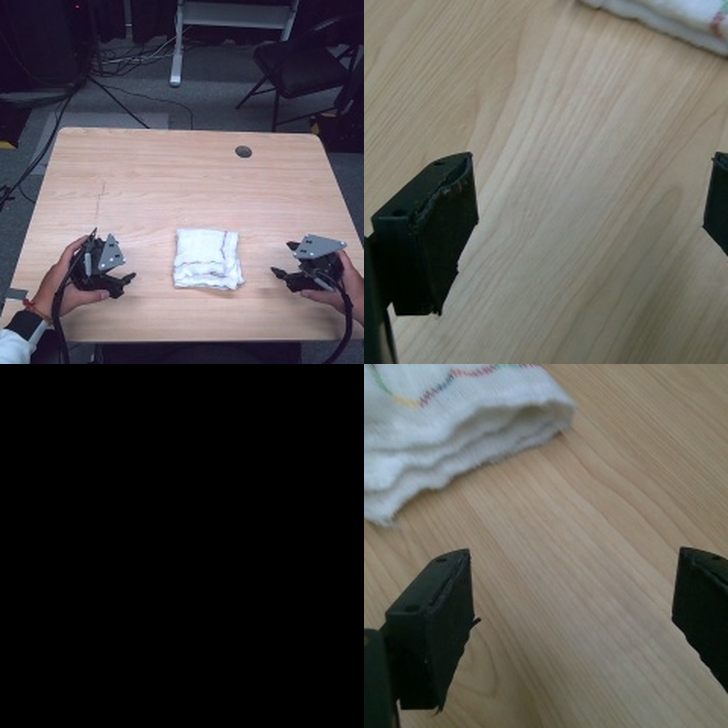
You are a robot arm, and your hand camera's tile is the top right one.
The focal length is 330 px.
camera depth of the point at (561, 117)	7.0 inches
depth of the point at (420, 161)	7.7 inches
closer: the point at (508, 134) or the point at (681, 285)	the point at (681, 285)
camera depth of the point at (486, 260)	6.4 inches
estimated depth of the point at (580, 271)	5.8 inches
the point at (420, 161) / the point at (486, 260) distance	2.9 inches
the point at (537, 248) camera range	6.2 inches
